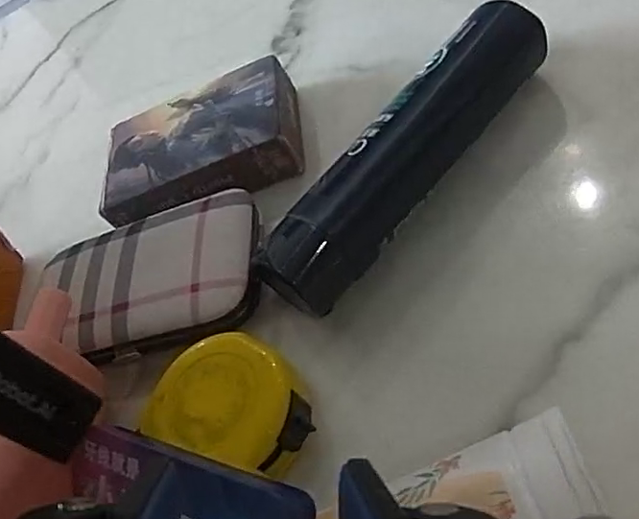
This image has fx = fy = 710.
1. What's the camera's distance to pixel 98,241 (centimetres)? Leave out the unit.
28.9
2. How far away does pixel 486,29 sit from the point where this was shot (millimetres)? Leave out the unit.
245
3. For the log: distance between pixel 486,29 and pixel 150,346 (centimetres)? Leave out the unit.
16.8
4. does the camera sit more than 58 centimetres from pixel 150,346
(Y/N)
N.
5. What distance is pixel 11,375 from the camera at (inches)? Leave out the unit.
6.4
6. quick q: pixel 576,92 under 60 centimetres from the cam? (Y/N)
Y.
